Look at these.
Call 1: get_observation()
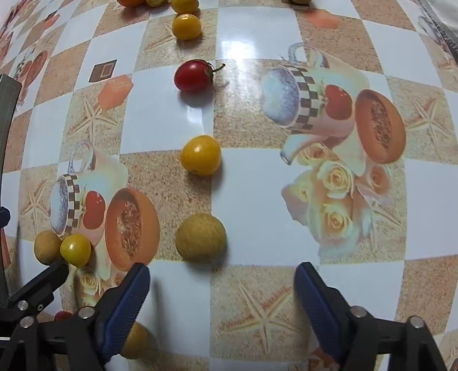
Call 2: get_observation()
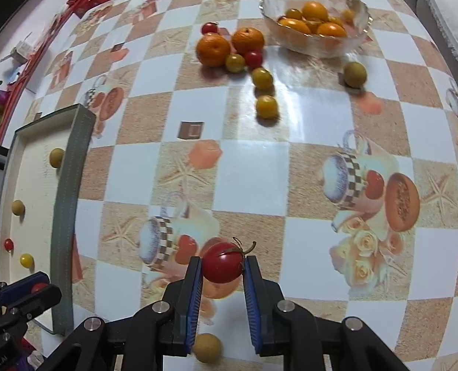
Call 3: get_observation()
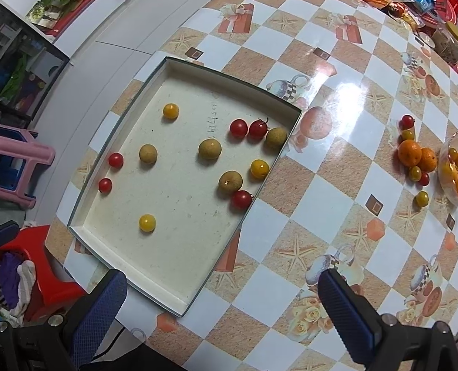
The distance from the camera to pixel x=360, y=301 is 2.9 in.
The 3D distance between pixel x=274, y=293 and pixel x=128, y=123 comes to 11.8 in.
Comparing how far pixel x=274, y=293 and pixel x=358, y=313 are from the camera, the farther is pixel x=274, y=293.
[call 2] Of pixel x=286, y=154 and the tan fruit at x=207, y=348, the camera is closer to the tan fruit at x=207, y=348.
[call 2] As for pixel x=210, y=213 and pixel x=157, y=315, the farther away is pixel x=210, y=213.
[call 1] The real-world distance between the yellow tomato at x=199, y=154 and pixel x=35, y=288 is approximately 5.0 in.
